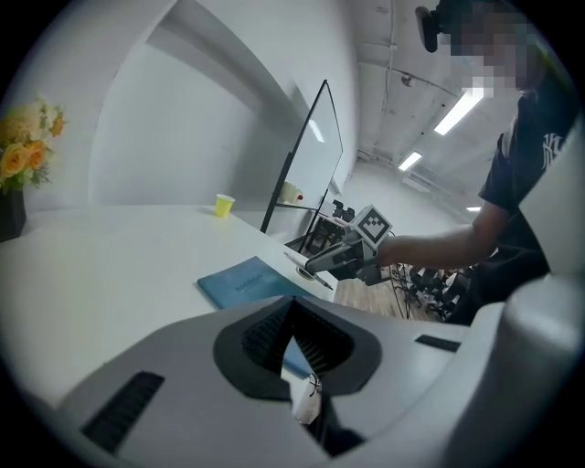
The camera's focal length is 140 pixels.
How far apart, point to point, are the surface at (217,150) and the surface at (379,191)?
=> It's about 496.9 centimetres.
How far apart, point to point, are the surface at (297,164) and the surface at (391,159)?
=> It's about 447.6 centimetres.
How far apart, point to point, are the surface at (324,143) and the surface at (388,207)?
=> It's about 423.8 centimetres.
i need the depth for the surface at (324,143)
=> 106.0 centimetres from the camera.
